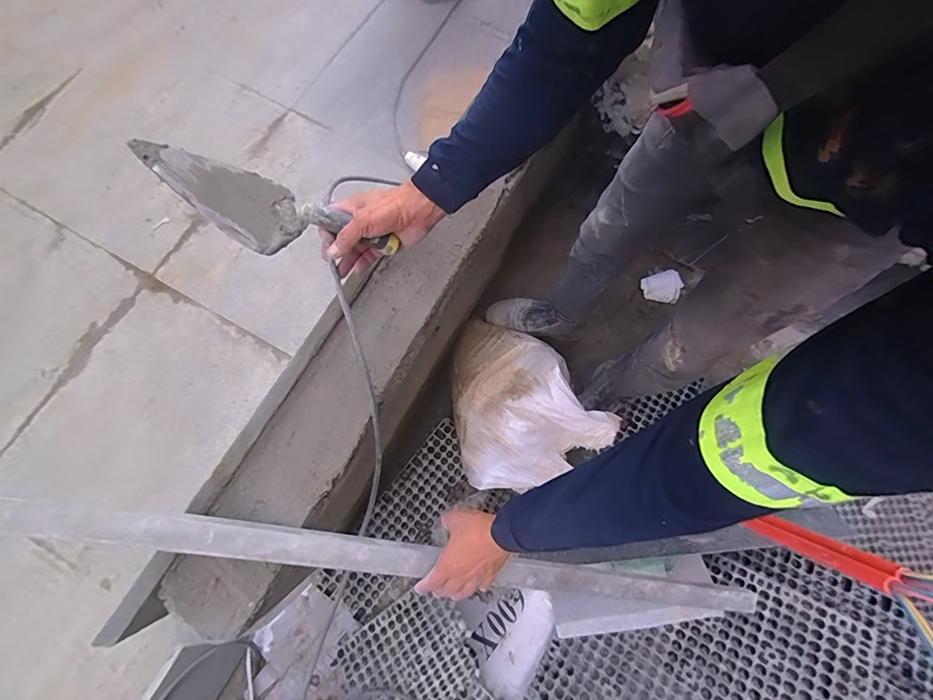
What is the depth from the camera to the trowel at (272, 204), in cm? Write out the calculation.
Edges: (129, 139), (389, 254)
Actual size across the line of sight: about 36.5 cm
Size in the image = sqrt((389 - 129)^2 + (254 - 139)^2) = 284 px
Focal length: about 420 px
Distance = focal length * actual size / size in the image = 420 * 36.5 / 284 = 54.0 cm
